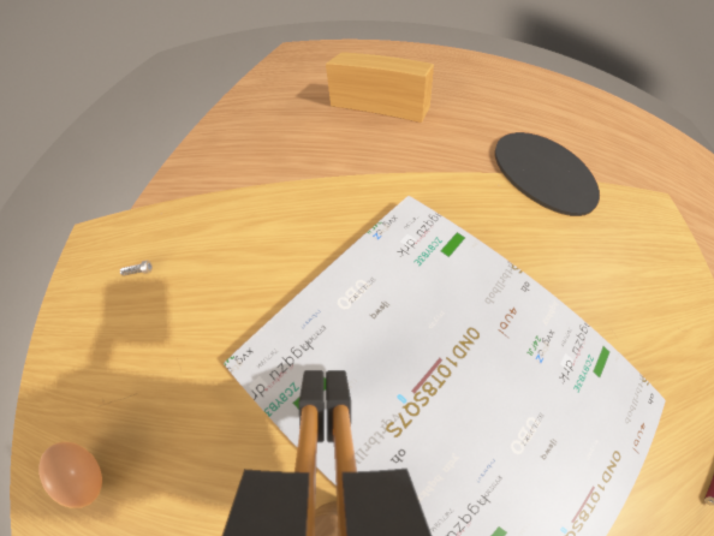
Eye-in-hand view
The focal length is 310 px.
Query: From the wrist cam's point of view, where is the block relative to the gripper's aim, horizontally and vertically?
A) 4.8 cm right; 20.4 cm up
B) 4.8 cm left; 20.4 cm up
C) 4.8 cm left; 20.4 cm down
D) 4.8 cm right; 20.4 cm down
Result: A
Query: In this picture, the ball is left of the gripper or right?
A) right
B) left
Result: B
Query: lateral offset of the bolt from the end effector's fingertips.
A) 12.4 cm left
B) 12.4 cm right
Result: A
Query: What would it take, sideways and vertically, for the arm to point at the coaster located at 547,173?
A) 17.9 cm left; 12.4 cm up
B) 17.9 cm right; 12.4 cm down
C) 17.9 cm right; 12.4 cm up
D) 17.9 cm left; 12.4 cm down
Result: C
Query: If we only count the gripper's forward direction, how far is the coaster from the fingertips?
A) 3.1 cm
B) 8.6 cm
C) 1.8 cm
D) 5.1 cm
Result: B
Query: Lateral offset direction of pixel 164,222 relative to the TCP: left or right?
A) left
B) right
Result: A
